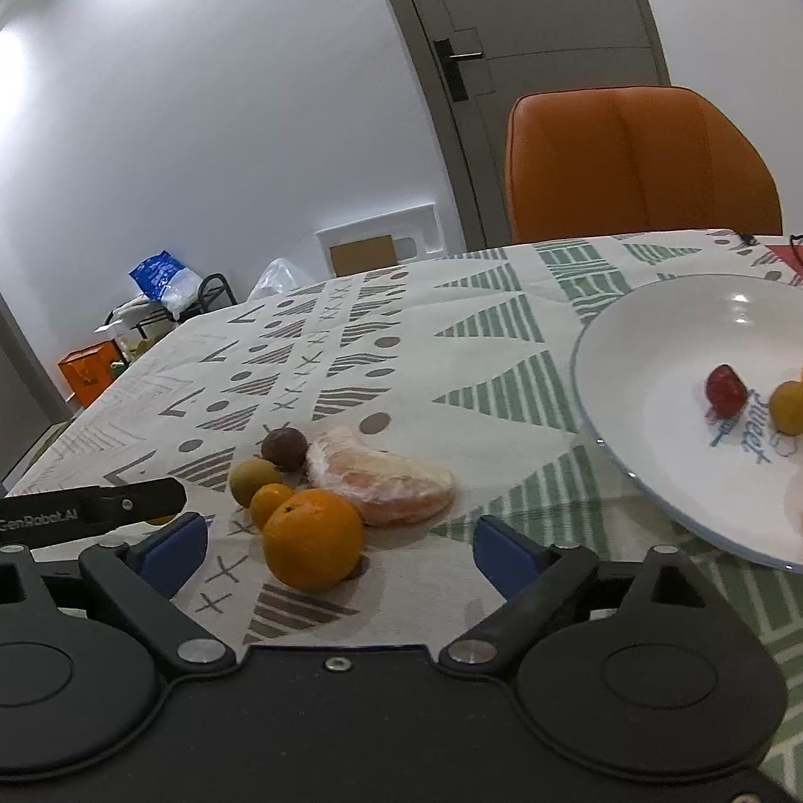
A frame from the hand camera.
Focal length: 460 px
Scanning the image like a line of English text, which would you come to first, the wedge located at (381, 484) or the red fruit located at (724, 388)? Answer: the wedge
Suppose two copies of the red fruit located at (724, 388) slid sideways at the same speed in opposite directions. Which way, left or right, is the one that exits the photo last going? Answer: left
